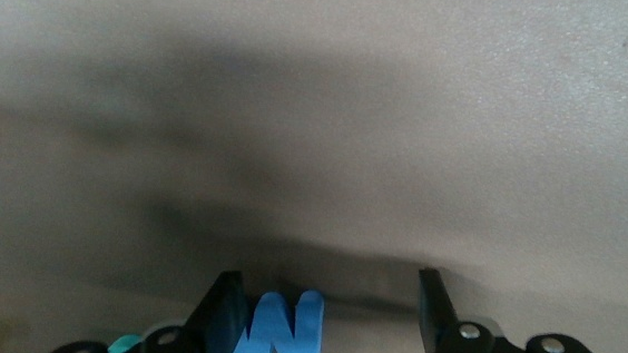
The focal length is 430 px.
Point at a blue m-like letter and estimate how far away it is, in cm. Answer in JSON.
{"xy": [293, 334], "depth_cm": 15.0}
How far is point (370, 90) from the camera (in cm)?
14.7
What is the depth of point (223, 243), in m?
0.16
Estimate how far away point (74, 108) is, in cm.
15.7
